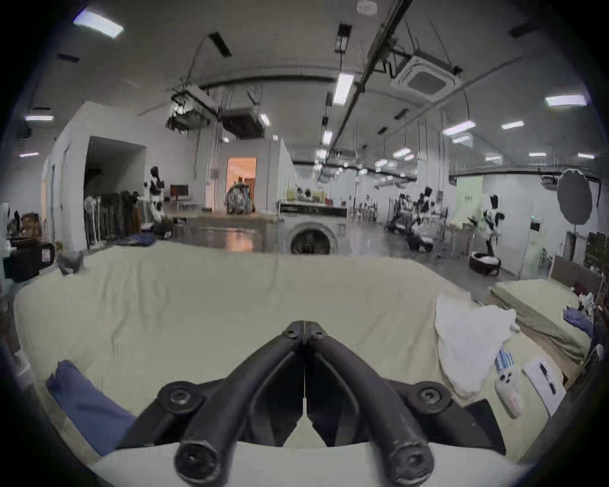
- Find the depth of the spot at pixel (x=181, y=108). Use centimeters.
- It's roughly 355.4 centimeters from the lens.
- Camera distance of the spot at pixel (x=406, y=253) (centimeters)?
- About 357.1 centimeters from the camera.
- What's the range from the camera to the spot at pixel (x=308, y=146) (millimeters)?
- 7326 millimeters, roughly.
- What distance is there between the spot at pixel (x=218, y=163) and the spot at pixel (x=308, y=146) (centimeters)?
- About 396.7 centimeters, straight-line.
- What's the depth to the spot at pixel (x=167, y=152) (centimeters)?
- I'd estimate 400.4 centimeters.
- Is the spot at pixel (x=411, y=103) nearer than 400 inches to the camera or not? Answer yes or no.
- yes
